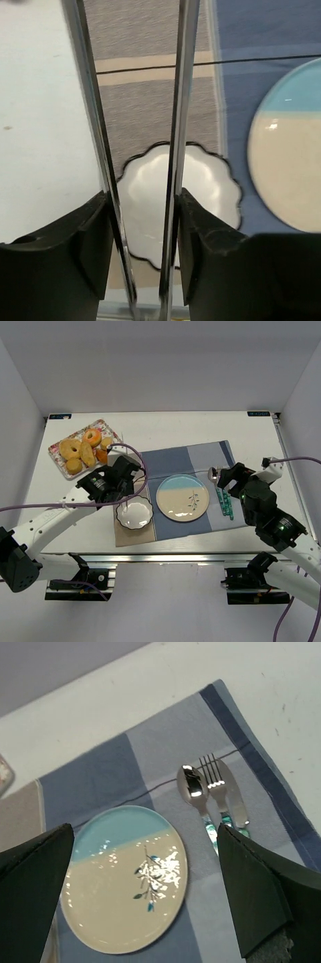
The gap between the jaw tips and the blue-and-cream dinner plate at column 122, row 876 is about 0.27 m.
